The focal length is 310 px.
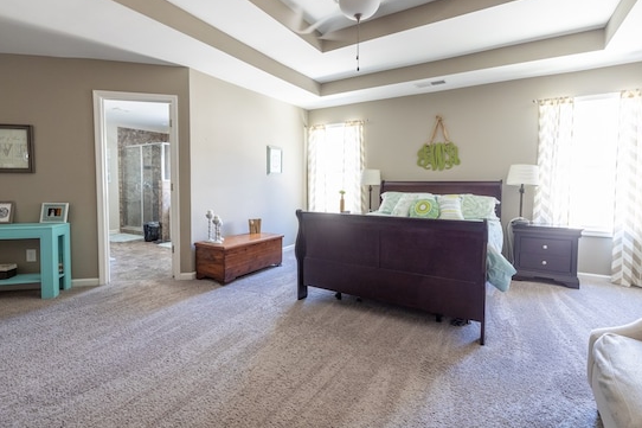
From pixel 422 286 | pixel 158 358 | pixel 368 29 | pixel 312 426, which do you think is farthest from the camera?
pixel 368 29

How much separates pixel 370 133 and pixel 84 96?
400 cm

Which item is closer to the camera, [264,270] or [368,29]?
[368,29]

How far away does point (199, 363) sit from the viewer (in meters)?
2.13

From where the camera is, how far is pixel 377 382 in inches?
77.2

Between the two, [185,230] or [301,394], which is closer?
[301,394]

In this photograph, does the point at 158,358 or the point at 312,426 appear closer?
the point at 312,426

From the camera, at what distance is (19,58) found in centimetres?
319

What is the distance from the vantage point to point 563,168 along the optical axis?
406cm

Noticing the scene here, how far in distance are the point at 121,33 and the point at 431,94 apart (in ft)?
13.3

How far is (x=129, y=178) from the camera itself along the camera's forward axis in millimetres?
7228

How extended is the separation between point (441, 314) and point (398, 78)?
3.19 meters

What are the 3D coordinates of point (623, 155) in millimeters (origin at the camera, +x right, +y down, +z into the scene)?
(3553, -692, 3738)

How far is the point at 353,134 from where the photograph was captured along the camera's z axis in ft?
17.9

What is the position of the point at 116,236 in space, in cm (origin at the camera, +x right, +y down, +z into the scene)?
(-461, 49, 695)

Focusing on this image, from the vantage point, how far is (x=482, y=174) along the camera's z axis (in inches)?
176

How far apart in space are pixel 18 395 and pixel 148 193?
5.88m

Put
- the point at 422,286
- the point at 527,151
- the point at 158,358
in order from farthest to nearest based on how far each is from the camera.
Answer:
the point at 527,151
the point at 422,286
the point at 158,358

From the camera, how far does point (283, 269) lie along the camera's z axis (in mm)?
4404

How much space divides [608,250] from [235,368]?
448cm

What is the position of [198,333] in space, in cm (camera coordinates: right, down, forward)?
(-99, 96, 254)

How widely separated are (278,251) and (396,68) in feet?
10.1

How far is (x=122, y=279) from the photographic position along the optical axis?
3890mm
